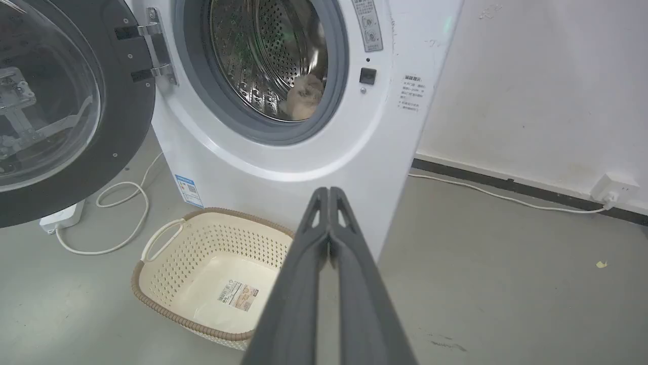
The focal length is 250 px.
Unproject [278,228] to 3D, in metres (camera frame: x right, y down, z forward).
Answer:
(-0.115, 0.067, 0.591)

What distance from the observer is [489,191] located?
936mm

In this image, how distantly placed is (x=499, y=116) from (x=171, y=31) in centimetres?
93.9

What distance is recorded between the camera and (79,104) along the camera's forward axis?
40.5 centimetres

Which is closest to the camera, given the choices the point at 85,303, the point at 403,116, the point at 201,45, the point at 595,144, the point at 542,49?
the point at 403,116

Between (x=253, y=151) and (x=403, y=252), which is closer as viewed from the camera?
(x=253, y=151)

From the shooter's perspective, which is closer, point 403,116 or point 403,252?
point 403,116

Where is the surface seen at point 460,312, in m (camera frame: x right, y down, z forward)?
(0.336, 0.283, 0.620)

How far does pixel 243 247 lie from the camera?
0.670m

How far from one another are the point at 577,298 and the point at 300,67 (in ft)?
3.432

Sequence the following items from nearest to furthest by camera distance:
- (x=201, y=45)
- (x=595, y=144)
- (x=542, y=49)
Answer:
(x=201, y=45)
(x=542, y=49)
(x=595, y=144)

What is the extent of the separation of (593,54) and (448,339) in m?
0.844

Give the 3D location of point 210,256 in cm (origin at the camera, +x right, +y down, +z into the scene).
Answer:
(-32.0, 15.4, 68.1)

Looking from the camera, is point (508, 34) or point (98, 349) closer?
point (98, 349)

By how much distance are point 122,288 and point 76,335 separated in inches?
5.11

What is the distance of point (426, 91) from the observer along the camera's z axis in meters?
0.364

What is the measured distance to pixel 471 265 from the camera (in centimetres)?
71.7

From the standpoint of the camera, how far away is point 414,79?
36.1 cm

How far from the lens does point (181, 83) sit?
54.5cm

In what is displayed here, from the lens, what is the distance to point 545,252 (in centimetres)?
75.3

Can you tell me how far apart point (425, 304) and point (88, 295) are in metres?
0.857

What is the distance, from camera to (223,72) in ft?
1.916

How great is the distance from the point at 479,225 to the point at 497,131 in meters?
0.327
